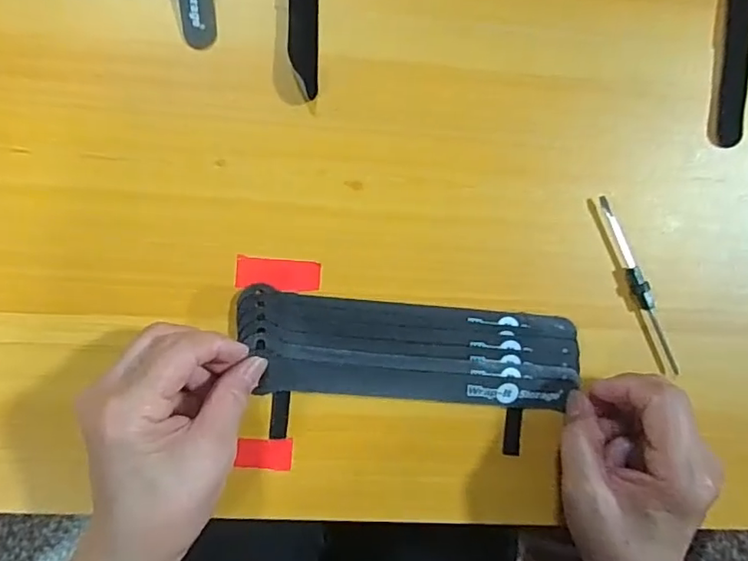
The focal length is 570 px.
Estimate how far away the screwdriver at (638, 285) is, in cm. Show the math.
Edge pixels: (603, 196), (673, 377)
True size across the view: about 11.7 cm
Size in the image = sqrt((673 - 603)^2 + (377 - 196)^2) = 194 px
Depth = focal length * true size / size in the image = 570 * 11.7 / 194 = 34.4 cm
